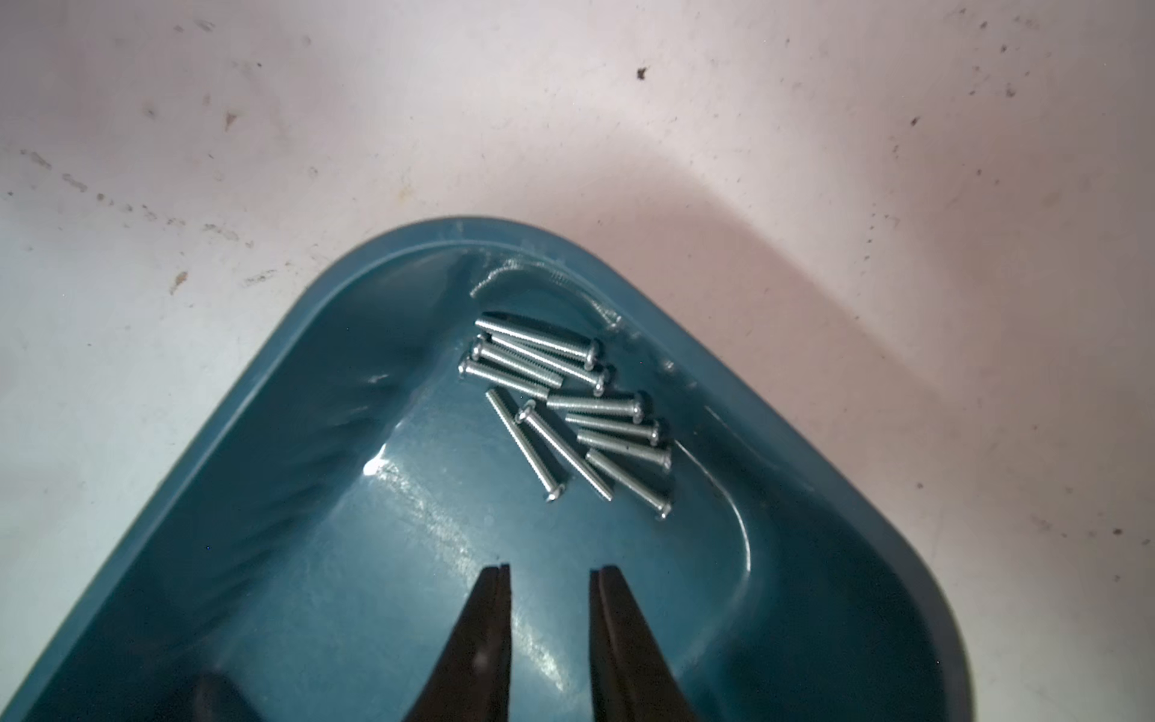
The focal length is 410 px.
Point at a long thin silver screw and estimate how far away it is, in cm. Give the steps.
Pixel: (595, 457)
Opposite edges: (588, 450), (669, 513)
Size in the image = √((669 - 588)² + (513 - 450)²) = 103 px
True size ≈ 3.4 cm
Depth = focal length × true size / size in the image = 410 × 3.4 / 103 = 13.5 cm
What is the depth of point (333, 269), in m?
0.09
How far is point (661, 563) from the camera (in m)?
0.14
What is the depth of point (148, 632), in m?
0.12
